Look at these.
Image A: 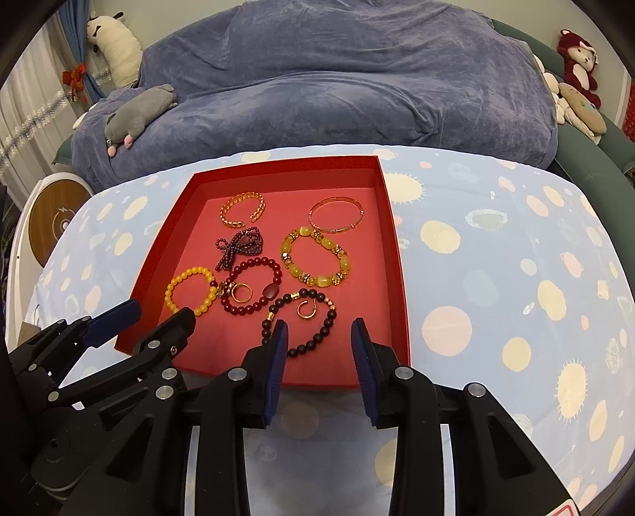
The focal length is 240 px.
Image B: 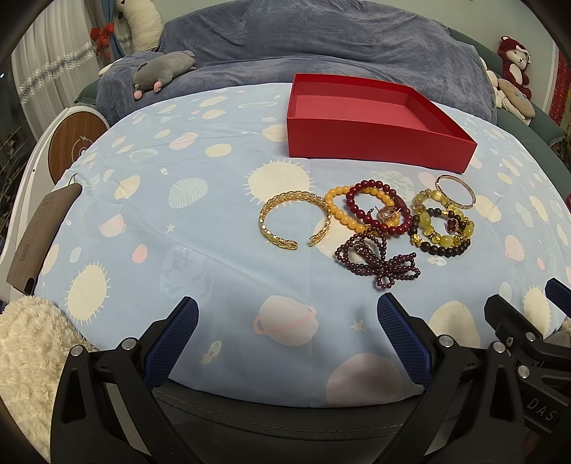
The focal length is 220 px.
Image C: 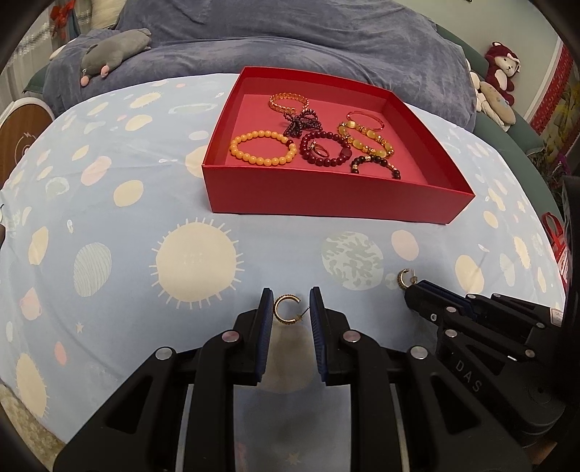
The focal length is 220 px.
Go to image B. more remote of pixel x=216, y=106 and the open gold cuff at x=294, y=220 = pixel x=216, y=106
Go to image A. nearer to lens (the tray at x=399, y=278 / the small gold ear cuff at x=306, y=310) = tray
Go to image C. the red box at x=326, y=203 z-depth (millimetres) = 166
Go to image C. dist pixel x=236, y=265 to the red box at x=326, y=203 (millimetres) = 80
